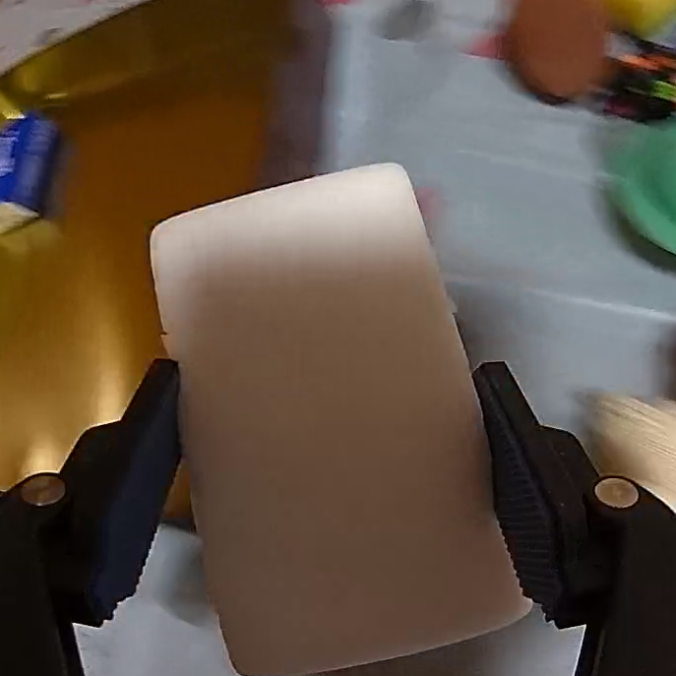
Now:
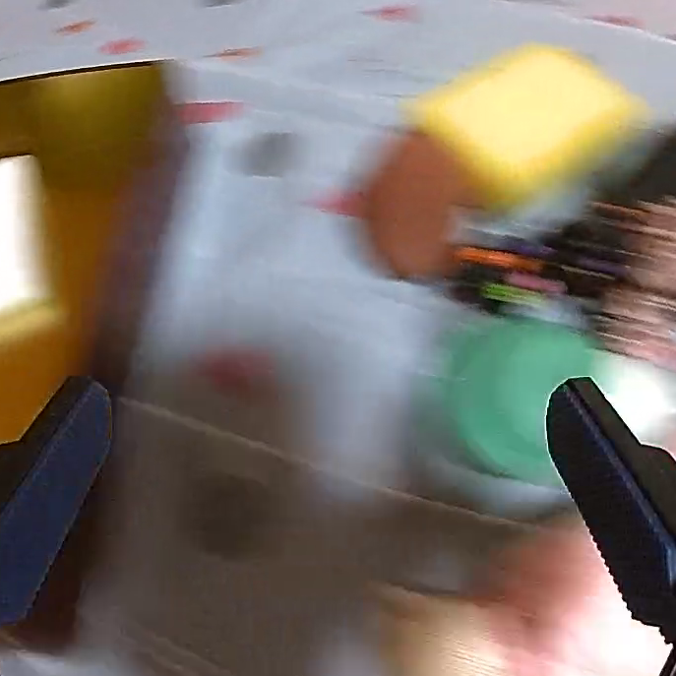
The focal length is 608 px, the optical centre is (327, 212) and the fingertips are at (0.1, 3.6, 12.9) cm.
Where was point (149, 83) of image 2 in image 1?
out of view
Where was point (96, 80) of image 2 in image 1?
out of view
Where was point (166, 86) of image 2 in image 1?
out of view
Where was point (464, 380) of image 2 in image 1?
[644, 175]
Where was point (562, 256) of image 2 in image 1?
out of view
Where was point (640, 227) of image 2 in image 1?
out of view
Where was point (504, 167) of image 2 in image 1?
out of view
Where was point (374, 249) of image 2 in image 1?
[523, 85]
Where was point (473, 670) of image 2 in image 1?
out of view
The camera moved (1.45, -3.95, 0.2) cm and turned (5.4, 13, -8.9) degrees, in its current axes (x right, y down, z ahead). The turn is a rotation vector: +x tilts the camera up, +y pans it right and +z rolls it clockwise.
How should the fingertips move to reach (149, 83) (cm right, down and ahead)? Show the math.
Same point in image 1: out of view, so can't triangulate
Depth: about 30.6 cm
Right of the camera: about -9.4 cm
Down from the camera: about -6.8 cm
Offset = (right, down, depth) - fingertips = (-9.4, -6.8, 30.6) - (0.1, 3.6, 12.9) = (-9.5, -10.4, 17.7) cm
If I closed now, would that point be between the fingertips? no
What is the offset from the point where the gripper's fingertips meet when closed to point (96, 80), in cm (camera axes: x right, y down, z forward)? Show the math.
Same point in image 1: out of view, so can't triangulate
Depth: about 30.9 cm
Right of the camera: about -12.6 cm
Down from the camera: about -7.2 cm
Offset = (right, down, depth) - fingertips = (-12.6, -7.2, 30.9) - (0.1, 3.6, 12.9) = (-12.7, -10.8, 18.0) cm
If I closed now, would that point be between the fingertips? no
